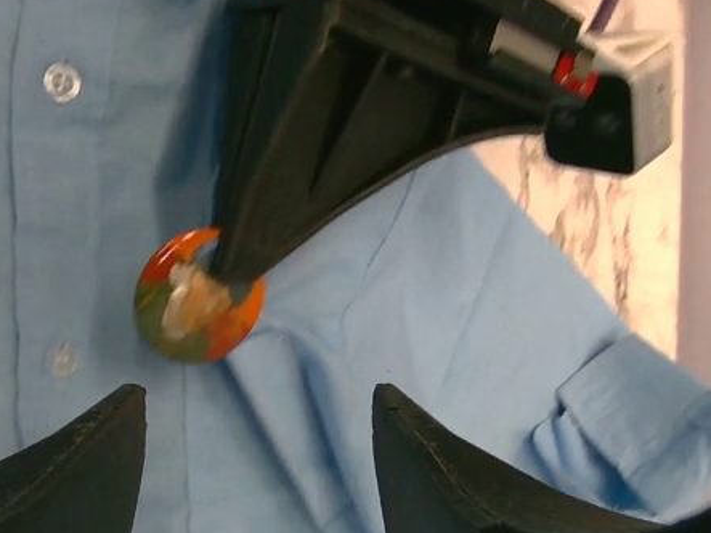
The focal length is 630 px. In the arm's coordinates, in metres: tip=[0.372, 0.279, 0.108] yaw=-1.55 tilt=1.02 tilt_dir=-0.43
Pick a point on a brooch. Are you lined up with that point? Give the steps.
Brooch: pixel (199, 299)
Going straight down, the gripper lands at: (126, 377)
Offset right in the image ≈ 0.009 m
Offset up in the image ≈ 0.026 m
Image right, in the arm's axes = (cos(yaw), sin(yaw)) = (cos(-1.55), sin(-1.55)) = (0.021, -1.000)
Image up, in the arm's axes = (-sin(yaw), cos(yaw)) = (1.000, 0.021)
Move = offset right × image right + offset up × image up = 0.009 × (0.021, -1.000) + 0.026 × (1.000, 0.021) = (0.026, -0.008) m
Goal = tip + move = (0.372, 0.279) + (0.026, -0.008) = (0.398, 0.271) m
Length of the move = √(0.026² + (-0.008)²) = 0.027 m
Lined up (within 0.02 m)? 0.027 ≥ 0.02, so no
